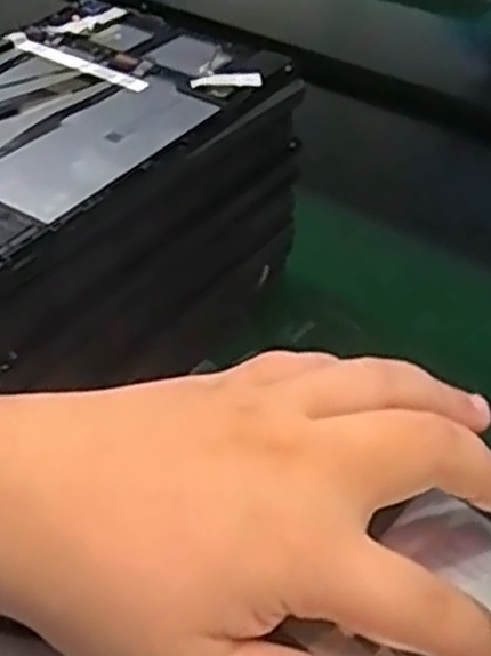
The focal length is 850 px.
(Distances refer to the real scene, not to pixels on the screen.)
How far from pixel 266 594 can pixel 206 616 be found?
0.015 meters

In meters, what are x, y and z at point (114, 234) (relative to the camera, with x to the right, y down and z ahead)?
(-0.056, -0.040, 0.359)

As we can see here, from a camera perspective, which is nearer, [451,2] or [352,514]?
[352,514]

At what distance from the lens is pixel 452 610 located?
22.0cm

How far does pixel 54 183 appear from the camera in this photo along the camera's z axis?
13.86 inches

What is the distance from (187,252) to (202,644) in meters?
0.250

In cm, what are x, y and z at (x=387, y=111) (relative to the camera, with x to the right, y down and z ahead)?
(13.0, -20.1, 79.6)

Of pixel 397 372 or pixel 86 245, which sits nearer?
pixel 397 372

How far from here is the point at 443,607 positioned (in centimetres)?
22.0

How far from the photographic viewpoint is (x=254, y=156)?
437mm

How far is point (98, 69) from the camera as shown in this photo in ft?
1.442

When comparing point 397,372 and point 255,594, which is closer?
point 255,594

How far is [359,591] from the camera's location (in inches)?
8.41

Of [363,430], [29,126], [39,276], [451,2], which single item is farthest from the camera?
[451,2]

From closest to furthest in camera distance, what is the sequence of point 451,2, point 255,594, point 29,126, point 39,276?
point 255,594 < point 39,276 < point 29,126 < point 451,2

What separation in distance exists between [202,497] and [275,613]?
0.031 m

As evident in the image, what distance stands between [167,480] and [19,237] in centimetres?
14.2

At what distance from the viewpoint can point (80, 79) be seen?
427mm

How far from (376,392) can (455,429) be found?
0.022 meters

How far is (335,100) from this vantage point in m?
0.772

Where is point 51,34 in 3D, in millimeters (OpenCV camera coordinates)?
(-109, -165, 461)

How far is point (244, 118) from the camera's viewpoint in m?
0.417

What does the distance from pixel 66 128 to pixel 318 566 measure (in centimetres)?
25.3
